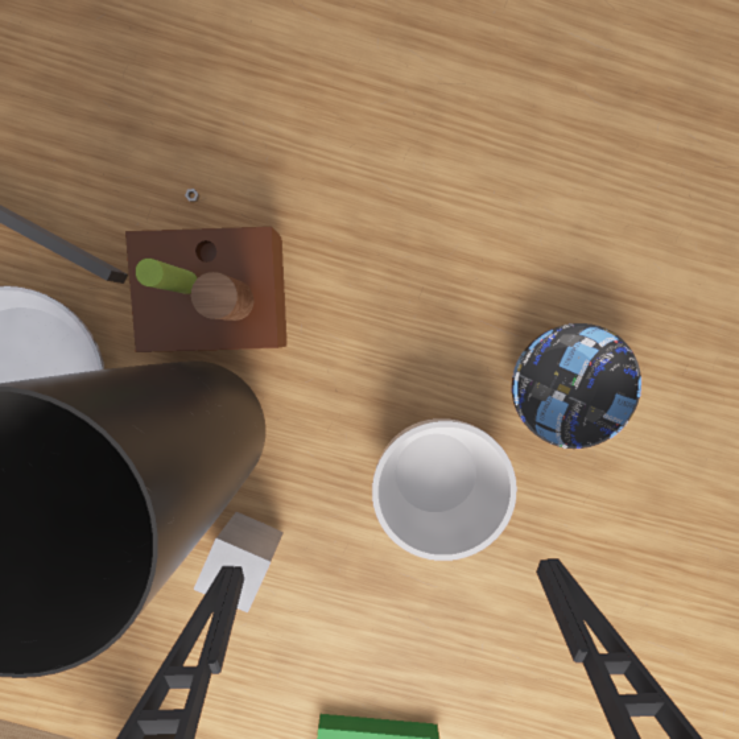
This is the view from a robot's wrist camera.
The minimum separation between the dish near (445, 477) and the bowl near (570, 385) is 1.2 inches.
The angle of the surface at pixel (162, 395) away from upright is 1°.
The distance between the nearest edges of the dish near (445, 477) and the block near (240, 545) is 3.8 inches.
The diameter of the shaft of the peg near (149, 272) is 0.7 inches.
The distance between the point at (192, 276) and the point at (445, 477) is 10.9 inches.
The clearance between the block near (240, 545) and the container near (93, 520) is 0.8 inches.
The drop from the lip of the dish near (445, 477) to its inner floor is 1.7 inches.
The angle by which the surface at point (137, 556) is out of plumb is 1°.
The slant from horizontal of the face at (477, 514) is 62°.
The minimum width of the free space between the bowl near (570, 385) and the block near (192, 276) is 7.8 inches.
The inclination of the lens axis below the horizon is 84°.
